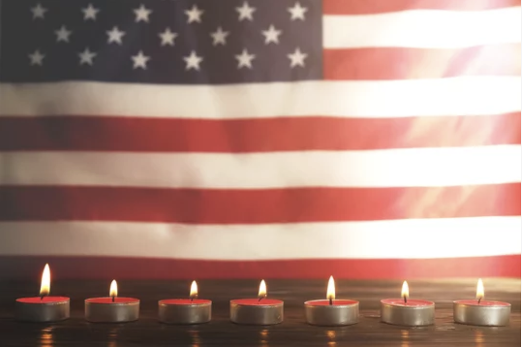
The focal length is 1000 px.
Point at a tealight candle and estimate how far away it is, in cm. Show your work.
Pixel: (43, 304)
Edge pixels: (16, 317), (66, 296)
Span in the image = √((66 − 16)² + (317 − 296)²) = 54 px
Actual span ≈ 3.8 cm
Distance from the camera = focal length × actual span ÷ span in the image = 1000 × 3.8 ÷ 54 = 70.4 cm
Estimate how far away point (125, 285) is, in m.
0.881
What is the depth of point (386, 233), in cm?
90.5
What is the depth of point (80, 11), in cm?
90.9
